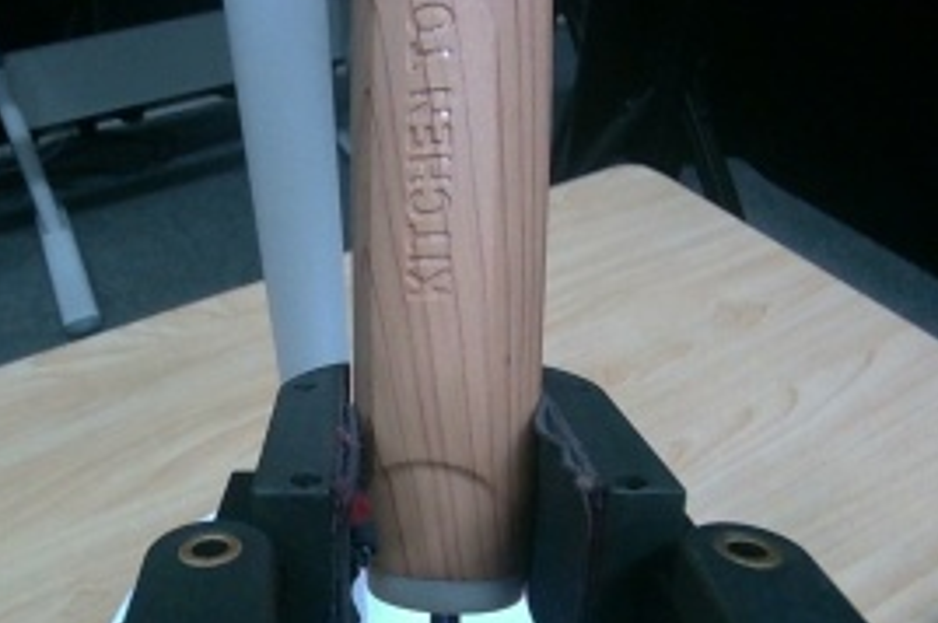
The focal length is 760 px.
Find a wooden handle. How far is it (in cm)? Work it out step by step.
Location: (449, 40)
Opposite edges: (355, 299), (540, 299)
Apparent span = 540 - 355 = 185 px
Actual span ≈ 2.3 cm
Depth = focal length × actual span / apparent span = 760 × 2.3 / 185 = 9.4 cm
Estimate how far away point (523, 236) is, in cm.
9.3
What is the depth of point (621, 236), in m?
0.533
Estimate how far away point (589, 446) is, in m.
0.085
